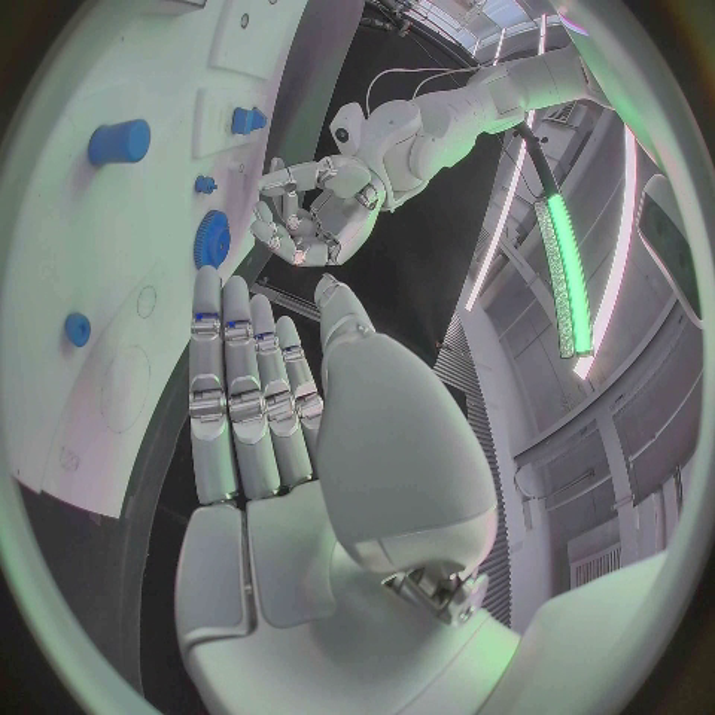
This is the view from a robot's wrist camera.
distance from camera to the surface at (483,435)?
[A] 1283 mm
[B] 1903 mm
A
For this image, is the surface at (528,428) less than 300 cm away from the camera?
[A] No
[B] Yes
B
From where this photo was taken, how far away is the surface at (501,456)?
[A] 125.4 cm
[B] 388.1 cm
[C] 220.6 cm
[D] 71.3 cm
A
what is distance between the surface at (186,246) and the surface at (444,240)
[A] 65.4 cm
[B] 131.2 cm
B
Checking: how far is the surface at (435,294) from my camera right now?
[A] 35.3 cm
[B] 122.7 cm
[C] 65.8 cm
B
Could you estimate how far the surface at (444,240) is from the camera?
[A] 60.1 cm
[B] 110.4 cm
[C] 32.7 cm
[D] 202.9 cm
B
